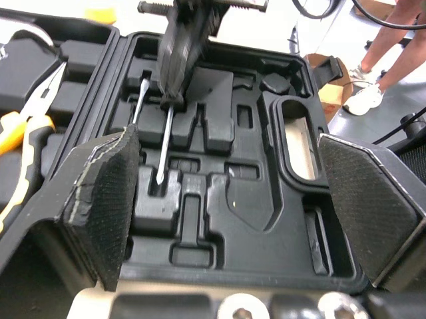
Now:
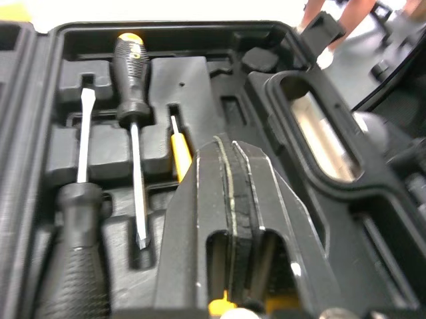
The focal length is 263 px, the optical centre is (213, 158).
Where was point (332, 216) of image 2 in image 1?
[288, 199]
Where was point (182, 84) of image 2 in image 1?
[211, 90]
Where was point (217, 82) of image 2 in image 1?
[238, 94]
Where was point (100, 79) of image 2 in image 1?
[154, 75]
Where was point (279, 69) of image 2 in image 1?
[289, 93]
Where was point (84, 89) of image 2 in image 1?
[143, 80]
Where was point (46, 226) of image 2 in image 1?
hidden
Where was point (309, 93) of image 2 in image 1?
[306, 115]
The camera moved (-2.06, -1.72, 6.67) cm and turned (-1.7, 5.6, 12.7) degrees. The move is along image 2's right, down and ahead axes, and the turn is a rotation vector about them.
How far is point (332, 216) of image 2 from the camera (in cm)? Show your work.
In image 1: (288, 199)
Lens distortion: small
Corrected for the turn = (288, 199) rotated by (1.7, -5.6, -12.7) degrees = (267, 176)
Parallax in x = 267 - 332 = -65 px
Pixels from centre = 267 - 213 = 54 px
Depth = (focal length · move right - pixels from centre · move ahead) / parallax = (263 · (-2.06) - 54 · 6.67) / (-65) = (-541.78 - 360.18) / (-65) = -901.96 / (-65) = 13.9 cm
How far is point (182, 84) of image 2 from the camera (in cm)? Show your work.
In image 1: (211, 90)
Lens distortion: small
Corrected for the turn = (211, 90) rotated by (1.7, -5.6, -12.7) degrees = (169, 86)
Parallax in x = 169 - 182 = -13 px
Pixels from centre = 169 - 213 = -44 px
Depth = (focal length · move right - pixels from centre · move ahead) / parallax = (263 · (-2.06) - (-44) · 6.67) / (-13) = (-541.78 - (-293.48)) / (-13) = -248.3 / (-13) = 19.1 cm
